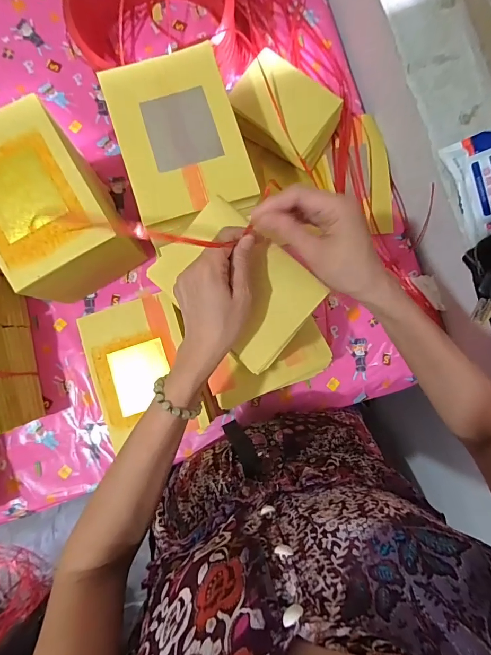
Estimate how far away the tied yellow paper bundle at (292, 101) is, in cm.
64.4
